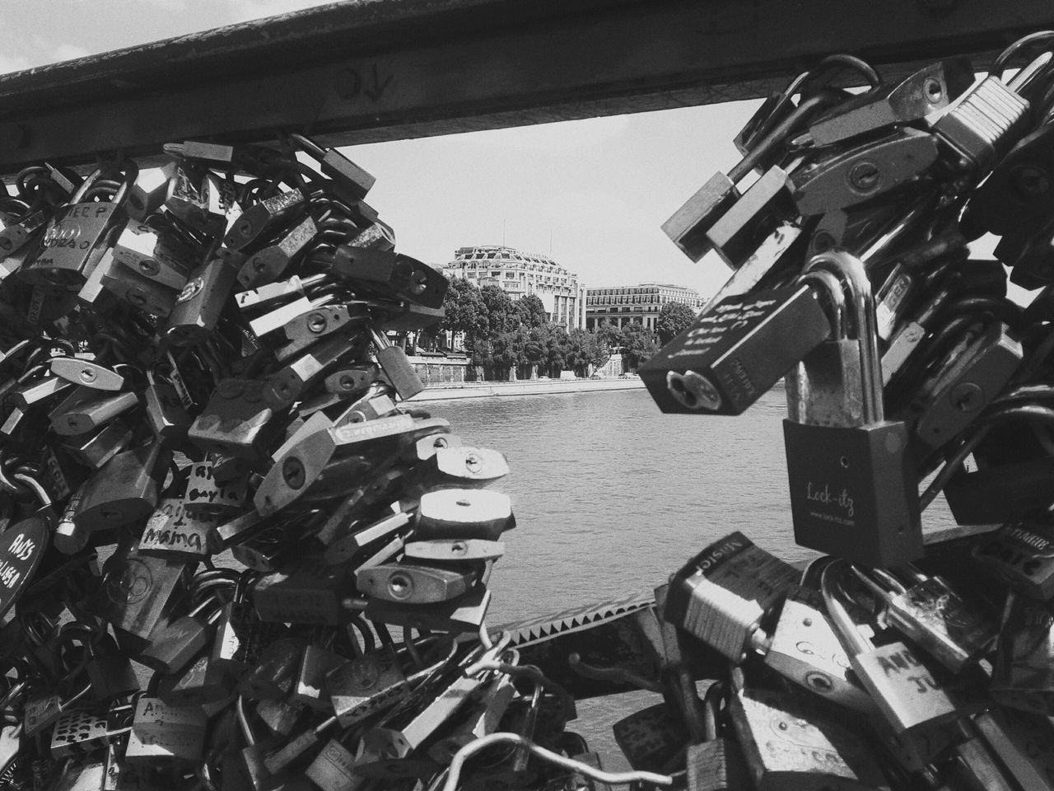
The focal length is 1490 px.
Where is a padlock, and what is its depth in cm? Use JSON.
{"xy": [855, 461], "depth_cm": 39.5}
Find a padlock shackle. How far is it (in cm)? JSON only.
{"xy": [862, 324], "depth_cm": 39.7}
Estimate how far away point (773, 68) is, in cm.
45.6
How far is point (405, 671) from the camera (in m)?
0.506
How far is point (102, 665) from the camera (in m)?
0.588
